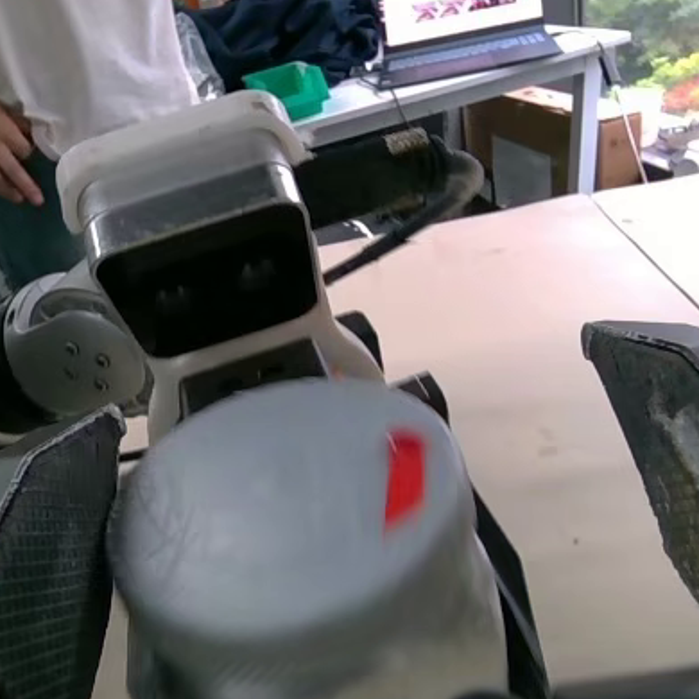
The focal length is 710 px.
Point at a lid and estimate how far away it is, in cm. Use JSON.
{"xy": [291, 522], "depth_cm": 8.5}
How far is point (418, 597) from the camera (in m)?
0.077
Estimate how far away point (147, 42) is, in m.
0.907
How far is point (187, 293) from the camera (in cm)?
13.5
